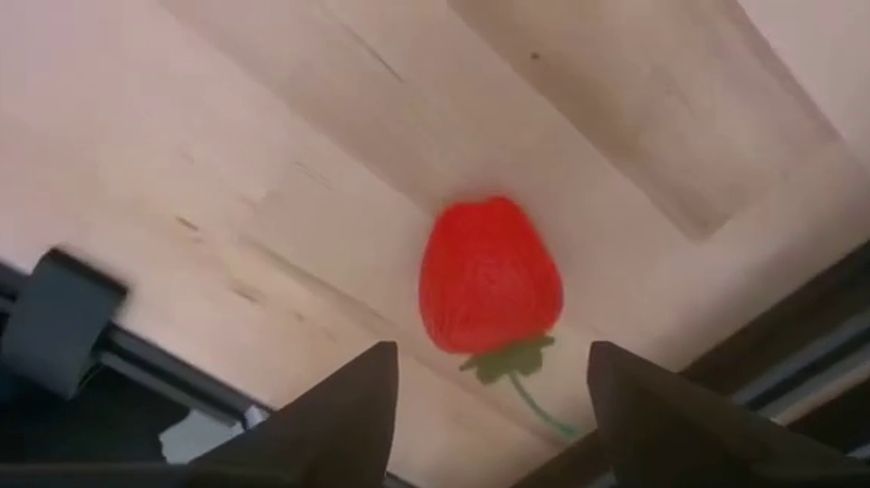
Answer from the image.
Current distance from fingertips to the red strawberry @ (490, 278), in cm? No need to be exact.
It measures 2 centimeters.
